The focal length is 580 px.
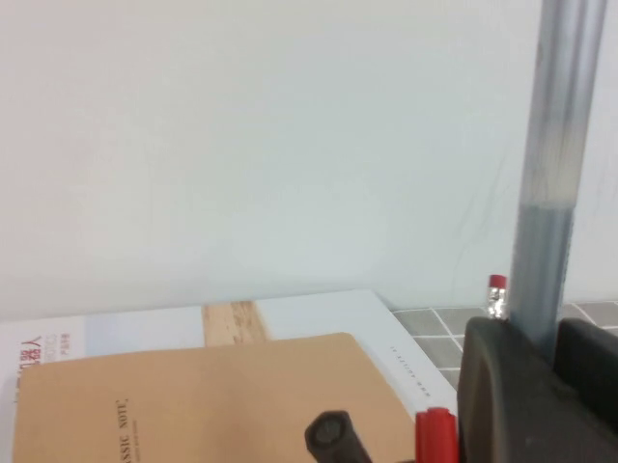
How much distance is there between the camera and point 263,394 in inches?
14.57

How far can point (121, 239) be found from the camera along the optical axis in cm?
42.4

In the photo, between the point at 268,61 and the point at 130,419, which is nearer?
the point at 130,419

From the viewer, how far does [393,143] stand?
0.435 metres

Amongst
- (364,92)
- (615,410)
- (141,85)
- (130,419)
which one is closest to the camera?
(615,410)

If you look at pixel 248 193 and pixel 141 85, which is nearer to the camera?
pixel 141 85

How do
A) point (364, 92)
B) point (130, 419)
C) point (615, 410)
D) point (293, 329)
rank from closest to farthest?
point (615, 410) < point (130, 419) < point (364, 92) < point (293, 329)

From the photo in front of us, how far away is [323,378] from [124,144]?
0.205 meters

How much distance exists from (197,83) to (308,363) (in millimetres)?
202

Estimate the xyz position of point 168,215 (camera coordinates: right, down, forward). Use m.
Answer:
(-0.097, -0.017, 0.423)

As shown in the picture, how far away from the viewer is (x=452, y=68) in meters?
0.418

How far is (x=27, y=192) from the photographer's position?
1.289 feet

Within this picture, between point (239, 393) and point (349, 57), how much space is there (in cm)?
23.3

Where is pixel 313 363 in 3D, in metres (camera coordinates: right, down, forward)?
(0.007, 0.086, 0.404)

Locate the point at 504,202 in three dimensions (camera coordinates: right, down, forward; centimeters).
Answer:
(16.5, -3.1, 48.2)

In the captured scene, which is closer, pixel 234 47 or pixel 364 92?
pixel 234 47

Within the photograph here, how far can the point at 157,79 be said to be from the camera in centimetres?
37.7

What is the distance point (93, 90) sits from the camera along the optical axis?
371mm

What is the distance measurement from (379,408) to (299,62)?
0.760 ft

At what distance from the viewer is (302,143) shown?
0.419 meters

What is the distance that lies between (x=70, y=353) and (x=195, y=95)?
0.195m

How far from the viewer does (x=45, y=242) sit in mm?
412

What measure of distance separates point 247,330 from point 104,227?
0.129 metres
